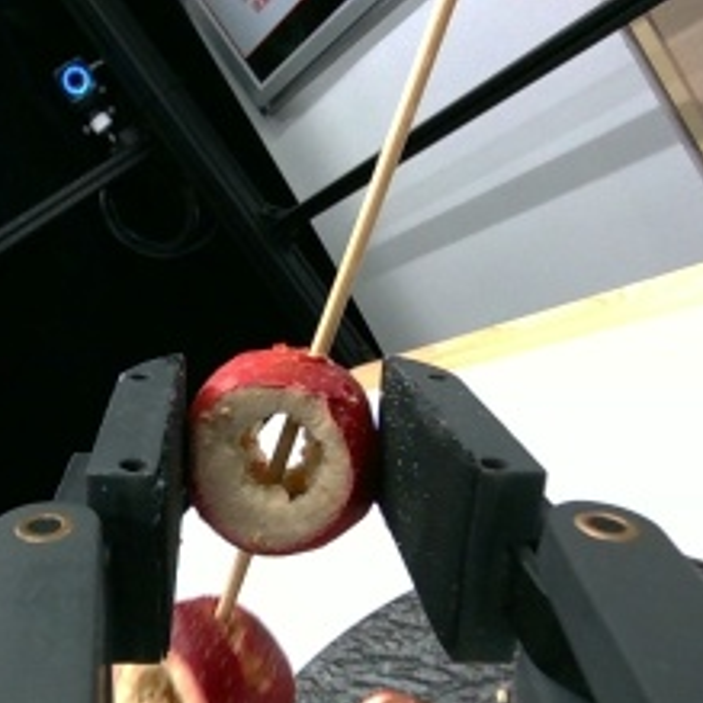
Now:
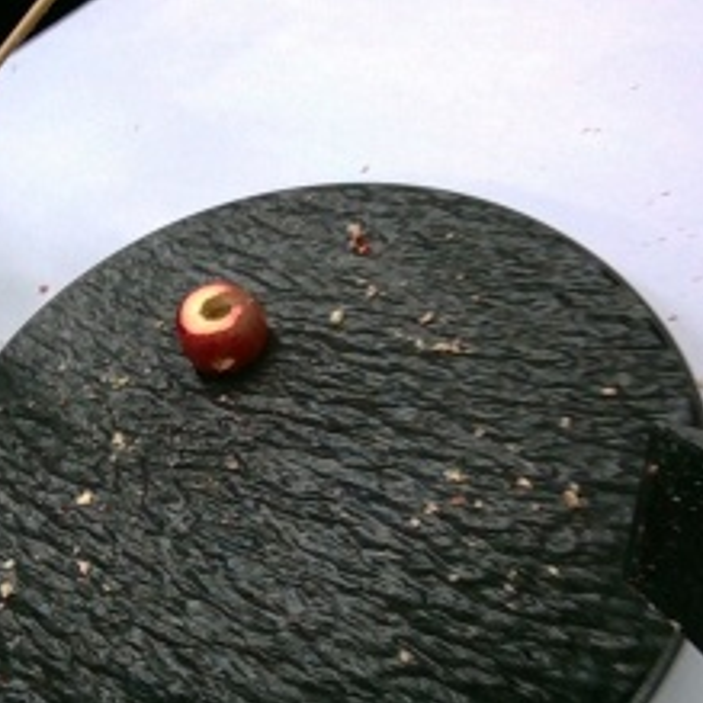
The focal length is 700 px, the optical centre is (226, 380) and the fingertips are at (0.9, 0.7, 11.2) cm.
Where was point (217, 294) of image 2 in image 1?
out of view
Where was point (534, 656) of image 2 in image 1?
out of view
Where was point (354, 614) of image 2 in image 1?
out of view
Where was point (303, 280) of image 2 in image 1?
[459, 672]
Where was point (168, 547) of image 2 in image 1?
out of view
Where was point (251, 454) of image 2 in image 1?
out of view
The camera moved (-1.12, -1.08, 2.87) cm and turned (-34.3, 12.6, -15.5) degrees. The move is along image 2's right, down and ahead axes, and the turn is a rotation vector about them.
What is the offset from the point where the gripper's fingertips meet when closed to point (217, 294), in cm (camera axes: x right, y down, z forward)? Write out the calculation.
Same point in image 1: out of view, so can't triangulate
Depth ≈ 22.3 cm
Right of the camera = (x - centre x) × depth / focal length = (217 - 226) × 22.3 / 700 = -0.3 cm
Down from the camera = (y - centre y) × depth / focal length = (294 - 380) × 22.3 / 700 = -2.7 cm
Offset = (right, down, depth) - fingertips = (-0.3, -2.7, 22.3) - (0.9, 0.7, 11.2) = (-1.2, -3.4, 11.1) cm
Would the fingertips close on that exact spot? no
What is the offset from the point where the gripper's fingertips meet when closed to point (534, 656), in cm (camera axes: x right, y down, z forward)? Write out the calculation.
Same point in image 1: out of view, so can't triangulate
Depth ≈ 14.0 cm
Right of the camera = (x - centre x) × depth / focal length = (534 - 226) × 14.0 / 700 = 6.2 cm
Down from the camera = (y - centre y) × depth / focal length = (656 - 380) × 14.0 / 700 = 5.5 cm
Offset = (right, down, depth) - fingertips = (6.2, 5.5, 14.0) - (0.9, 0.7, 11.2) = (5.3, 4.8, 2.8) cm
Would the fingertips close on that exact spot? no
